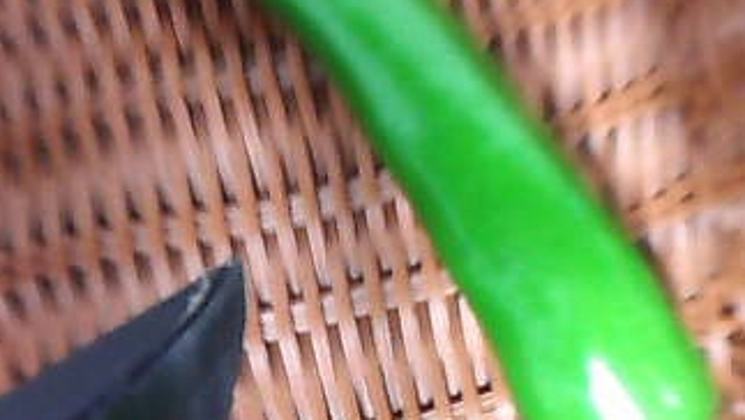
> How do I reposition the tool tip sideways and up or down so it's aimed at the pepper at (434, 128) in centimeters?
left 1.3 and up 0.7
